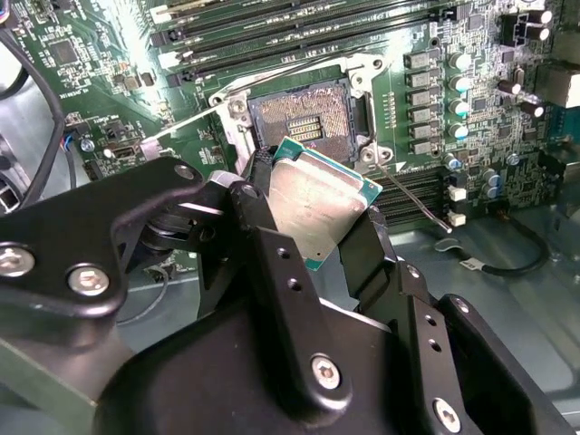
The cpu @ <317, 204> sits 15 cm from the camera.
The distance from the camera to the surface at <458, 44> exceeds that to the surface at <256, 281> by 11 cm.
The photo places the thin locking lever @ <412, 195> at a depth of 24 cm.
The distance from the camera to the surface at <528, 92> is 21 cm.
